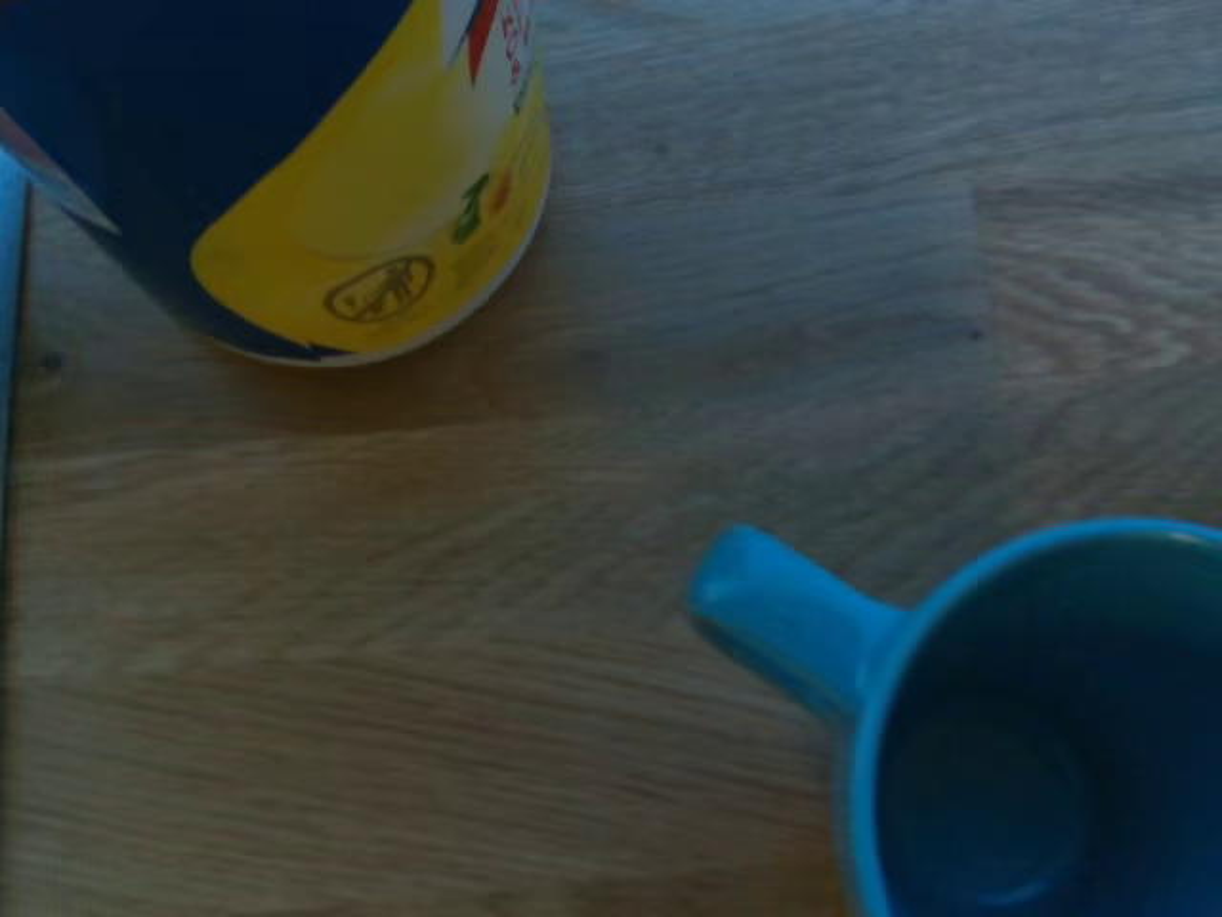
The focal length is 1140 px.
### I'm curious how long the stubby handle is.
About 1 inch.

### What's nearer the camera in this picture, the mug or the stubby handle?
Going with the stubby handle.

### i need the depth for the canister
Its depth is about 7 inches.

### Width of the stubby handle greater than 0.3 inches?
yes

